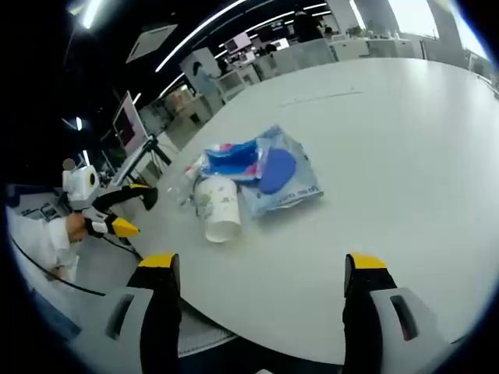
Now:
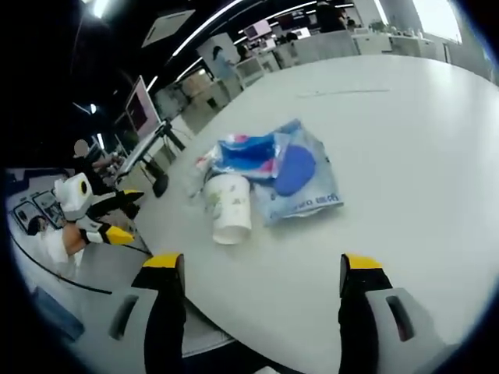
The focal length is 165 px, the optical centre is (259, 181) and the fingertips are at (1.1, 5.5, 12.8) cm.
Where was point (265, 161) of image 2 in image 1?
[249, 166]
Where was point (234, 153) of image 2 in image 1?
[220, 161]
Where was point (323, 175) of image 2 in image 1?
[303, 172]
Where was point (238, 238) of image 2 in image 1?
[229, 235]
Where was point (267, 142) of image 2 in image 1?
[250, 146]
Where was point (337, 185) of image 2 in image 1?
[316, 178]
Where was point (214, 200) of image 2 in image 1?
[204, 200]
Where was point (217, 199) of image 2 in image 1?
[207, 199]
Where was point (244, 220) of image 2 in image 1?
[233, 216]
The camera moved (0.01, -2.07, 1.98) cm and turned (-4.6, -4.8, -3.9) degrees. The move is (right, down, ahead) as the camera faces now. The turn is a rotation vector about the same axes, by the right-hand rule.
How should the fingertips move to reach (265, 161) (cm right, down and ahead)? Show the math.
Same point in image 1: (249, 166)
Lens distortion: small
Corrected for the turn = (249, 166) rotated by (4.6, 4.8, 3.9) degrees = (264, 152)
Shift in y = 152 - 161 = -9 px, too small to triangulate
Depth ~ 28.1 cm
Right of the camera = (x - centre x) * depth / focal length = (265 - 259) * 28.1 / 165 = 1.0 cm
Down from the camera = (y - centre y) * depth / focal length = (161 - 181) * 28.1 / 165 = -3.4 cm
Offset = (right, down, depth) - fingertips = (1.0, -3.4, 28.1) - (1.1, 5.5, 12.8) = (-0.1, -8.9, 15.3) cm
Between the fingers? no
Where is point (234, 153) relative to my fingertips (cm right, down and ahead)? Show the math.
Same point in image 1: (220, 161)
Lens distortion: small
Corrected for the turn = (220, 161) rotated by (4.6, 4.8, 3.9) degrees = (236, 146)
Shift in y = 146 - 153 = -7 px, too small to triangulate
Depth ~ 30.5 cm
Right of the camera = (x - centre x) * depth / focal length = (234 - 259) * 30.5 / 165 = -4.6 cm
Down from the camera = (y - centre y) * depth / focal length = (153 - 181) * 30.5 / 165 = -5.2 cm
Offset = (right, down, depth) - fingertips = (-4.6, -5.2, 30.5) - (1.1, 5.5, 12.8) = (-5.7, -10.7, 17.7) cm
Between the fingers? no
